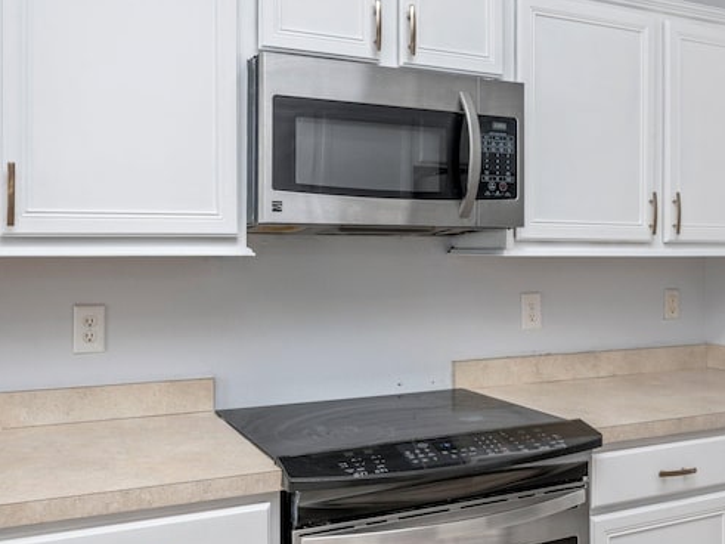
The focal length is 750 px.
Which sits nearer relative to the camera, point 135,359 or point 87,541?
point 87,541

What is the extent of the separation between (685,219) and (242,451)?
1504mm

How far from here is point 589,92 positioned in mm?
2105

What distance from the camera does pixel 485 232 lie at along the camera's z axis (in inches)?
81.2

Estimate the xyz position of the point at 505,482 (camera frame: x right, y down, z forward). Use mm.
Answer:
(305, 448, 1593)

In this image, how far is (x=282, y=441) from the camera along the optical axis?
5.28 feet

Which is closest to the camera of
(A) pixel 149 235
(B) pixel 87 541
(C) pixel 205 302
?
(B) pixel 87 541

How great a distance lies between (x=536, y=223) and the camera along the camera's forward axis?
2.04 m

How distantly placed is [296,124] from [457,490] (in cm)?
85

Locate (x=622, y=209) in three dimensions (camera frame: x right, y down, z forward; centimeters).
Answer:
(75, -18, 216)

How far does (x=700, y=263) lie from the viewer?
8.95 feet

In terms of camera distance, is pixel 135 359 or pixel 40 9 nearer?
pixel 40 9

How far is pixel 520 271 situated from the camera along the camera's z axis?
238cm

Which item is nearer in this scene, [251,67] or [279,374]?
[251,67]

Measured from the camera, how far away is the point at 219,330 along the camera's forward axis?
1.97 metres

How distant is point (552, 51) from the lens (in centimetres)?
205

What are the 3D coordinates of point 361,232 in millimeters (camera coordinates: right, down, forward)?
(-4, -101, 1955)

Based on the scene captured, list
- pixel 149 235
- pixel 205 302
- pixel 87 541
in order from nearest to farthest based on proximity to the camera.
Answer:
pixel 87 541 → pixel 149 235 → pixel 205 302

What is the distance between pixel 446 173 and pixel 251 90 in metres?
0.50

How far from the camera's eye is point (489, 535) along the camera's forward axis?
1581mm

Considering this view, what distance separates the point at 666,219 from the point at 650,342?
1.87ft

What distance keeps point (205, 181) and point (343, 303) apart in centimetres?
61

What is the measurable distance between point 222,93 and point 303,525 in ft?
3.01
